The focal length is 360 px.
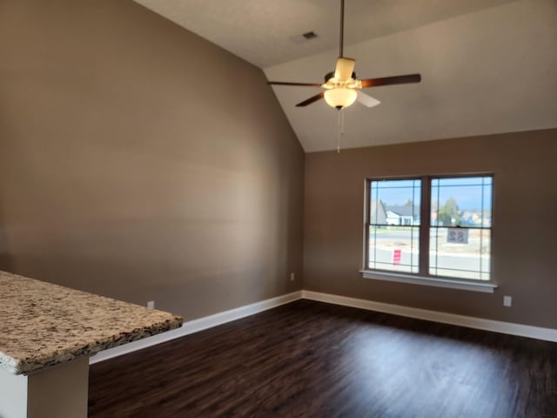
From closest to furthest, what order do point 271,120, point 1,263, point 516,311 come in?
point 1,263, point 516,311, point 271,120

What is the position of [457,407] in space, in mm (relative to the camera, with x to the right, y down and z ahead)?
(1336, 1479, 2680)

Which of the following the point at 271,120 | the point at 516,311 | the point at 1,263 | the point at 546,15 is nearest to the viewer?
the point at 1,263

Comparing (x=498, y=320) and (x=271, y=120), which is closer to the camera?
(x=498, y=320)

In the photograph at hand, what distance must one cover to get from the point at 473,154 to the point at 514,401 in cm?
296

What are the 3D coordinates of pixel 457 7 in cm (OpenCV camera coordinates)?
(169, -190, 338)

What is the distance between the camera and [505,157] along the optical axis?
4.43 m

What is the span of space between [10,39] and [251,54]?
261 centimetres

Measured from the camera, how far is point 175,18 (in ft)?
12.5

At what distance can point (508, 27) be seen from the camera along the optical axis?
11.3ft

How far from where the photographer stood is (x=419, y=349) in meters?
3.79

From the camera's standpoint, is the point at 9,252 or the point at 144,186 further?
the point at 144,186

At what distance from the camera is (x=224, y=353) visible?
11.7 feet

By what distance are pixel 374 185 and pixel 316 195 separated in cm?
97

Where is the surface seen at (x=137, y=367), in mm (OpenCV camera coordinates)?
(-1250, 1412, 3189)

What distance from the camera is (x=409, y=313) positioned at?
5.05 metres

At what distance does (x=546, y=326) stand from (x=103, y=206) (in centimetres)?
498

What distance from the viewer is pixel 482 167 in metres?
4.57

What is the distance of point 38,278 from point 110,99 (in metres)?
1.69

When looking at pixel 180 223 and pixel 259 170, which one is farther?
pixel 259 170

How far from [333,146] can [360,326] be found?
2.77m

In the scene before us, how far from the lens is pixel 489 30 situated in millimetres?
3525

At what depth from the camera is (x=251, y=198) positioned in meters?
5.00
